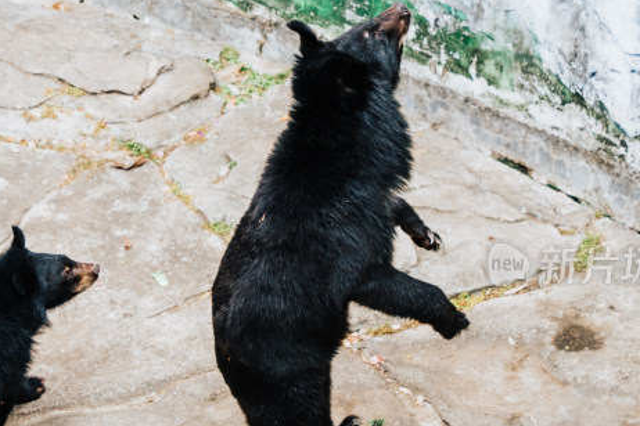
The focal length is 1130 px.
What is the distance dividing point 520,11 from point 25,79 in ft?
8.58

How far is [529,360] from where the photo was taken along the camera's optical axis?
176 inches

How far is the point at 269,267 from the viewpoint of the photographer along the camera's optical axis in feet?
11.6

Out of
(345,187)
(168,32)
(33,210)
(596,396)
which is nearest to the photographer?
(345,187)

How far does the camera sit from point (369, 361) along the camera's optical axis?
4.45 metres

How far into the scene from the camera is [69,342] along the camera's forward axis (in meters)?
4.54

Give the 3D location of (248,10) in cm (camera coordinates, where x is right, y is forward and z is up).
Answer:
(-41, 652, 116)

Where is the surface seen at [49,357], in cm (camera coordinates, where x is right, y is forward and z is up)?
(-108, 445, -58)

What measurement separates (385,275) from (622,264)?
1.76 m

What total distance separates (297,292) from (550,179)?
245 cm

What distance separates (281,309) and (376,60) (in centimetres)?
99

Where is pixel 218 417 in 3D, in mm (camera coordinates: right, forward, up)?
(-374, 4130, -752)

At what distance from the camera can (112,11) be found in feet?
22.7

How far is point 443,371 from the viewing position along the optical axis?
14.5 feet

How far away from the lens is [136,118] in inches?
232

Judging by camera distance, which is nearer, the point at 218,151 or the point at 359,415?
the point at 359,415

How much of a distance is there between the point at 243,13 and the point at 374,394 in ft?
9.85

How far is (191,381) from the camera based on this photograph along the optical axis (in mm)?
4314

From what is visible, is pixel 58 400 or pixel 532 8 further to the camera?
pixel 532 8

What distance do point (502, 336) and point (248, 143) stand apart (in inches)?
72.2

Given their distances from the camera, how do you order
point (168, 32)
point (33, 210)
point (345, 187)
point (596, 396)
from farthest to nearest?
point (168, 32)
point (33, 210)
point (596, 396)
point (345, 187)

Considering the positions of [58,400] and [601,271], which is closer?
[58,400]

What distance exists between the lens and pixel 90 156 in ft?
18.4
